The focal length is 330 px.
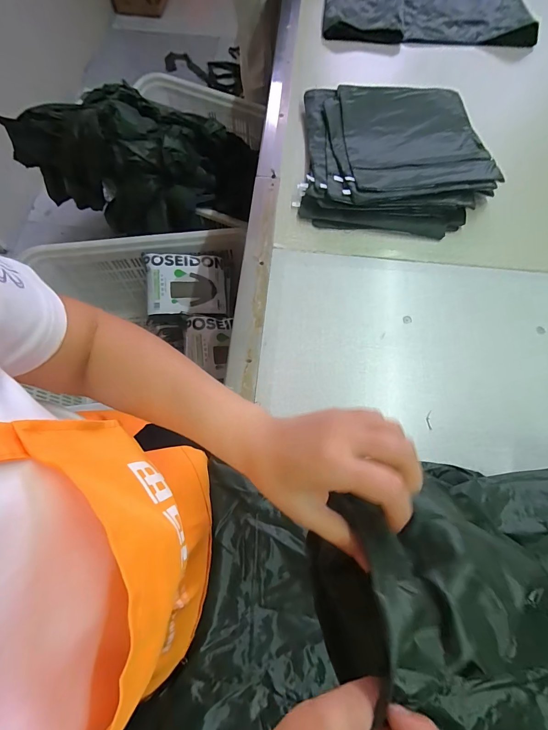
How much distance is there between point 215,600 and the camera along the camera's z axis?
388 millimetres

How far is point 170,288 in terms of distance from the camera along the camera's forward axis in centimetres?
107.9

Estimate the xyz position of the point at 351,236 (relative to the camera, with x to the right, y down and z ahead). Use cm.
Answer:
(14.1, -23.5, 60.0)

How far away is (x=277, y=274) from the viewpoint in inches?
22.39

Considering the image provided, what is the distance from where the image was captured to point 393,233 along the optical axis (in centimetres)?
60.0

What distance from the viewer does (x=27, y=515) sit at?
16.2 centimetres

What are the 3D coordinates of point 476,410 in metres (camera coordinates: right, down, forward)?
(0.305, 0.068, 0.496)

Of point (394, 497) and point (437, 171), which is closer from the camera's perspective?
point (394, 497)

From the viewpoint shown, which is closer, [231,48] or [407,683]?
[407,683]

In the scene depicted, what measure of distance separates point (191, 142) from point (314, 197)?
0.78 meters

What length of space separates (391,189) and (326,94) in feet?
1.00

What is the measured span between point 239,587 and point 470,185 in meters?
0.74

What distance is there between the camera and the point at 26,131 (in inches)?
40.96

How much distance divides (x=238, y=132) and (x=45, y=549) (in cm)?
170.4

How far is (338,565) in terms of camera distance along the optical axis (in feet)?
0.86

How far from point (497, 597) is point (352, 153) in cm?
72.5

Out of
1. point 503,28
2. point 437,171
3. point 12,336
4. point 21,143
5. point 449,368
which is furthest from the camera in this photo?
point 21,143

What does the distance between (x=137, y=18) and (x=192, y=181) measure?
1734mm

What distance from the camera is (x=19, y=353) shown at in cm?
22.6

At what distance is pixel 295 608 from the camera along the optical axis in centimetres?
39.9

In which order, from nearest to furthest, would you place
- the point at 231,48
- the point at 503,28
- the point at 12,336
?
the point at 12,336
the point at 503,28
the point at 231,48

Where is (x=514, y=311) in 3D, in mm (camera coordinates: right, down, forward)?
(415, -93, 568)

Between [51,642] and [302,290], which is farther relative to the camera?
[302,290]
